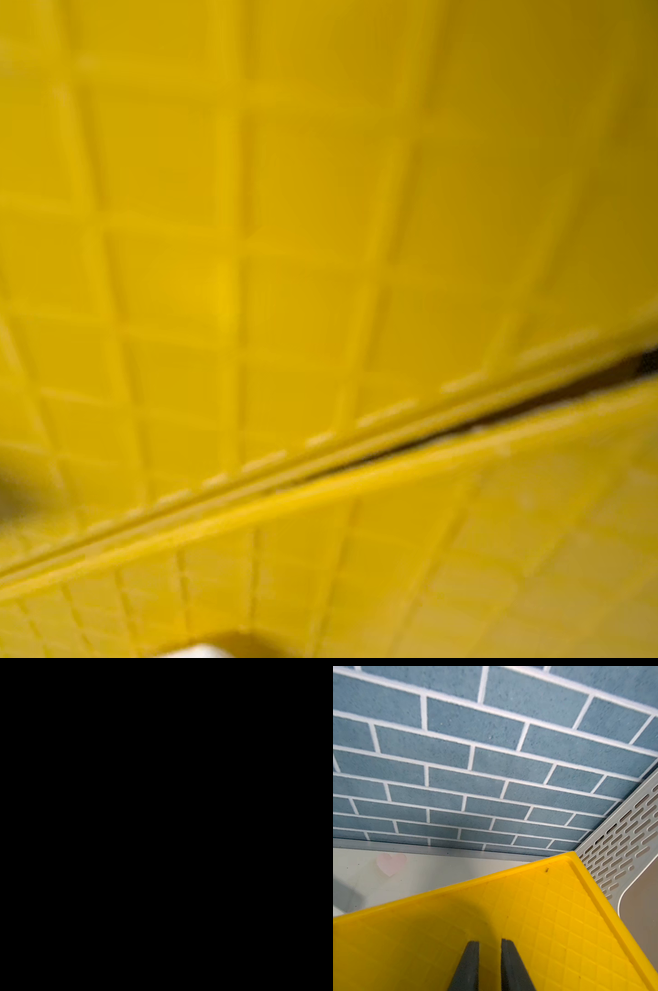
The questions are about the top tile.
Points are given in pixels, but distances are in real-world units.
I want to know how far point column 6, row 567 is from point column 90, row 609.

1.4 cm

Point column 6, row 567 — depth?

8.7 cm

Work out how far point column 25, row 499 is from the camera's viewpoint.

7.2 cm

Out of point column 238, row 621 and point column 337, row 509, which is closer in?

point column 337, row 509

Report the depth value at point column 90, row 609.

8.9 cm

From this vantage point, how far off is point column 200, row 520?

6.9 cm

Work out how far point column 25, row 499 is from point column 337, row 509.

4.0 cm

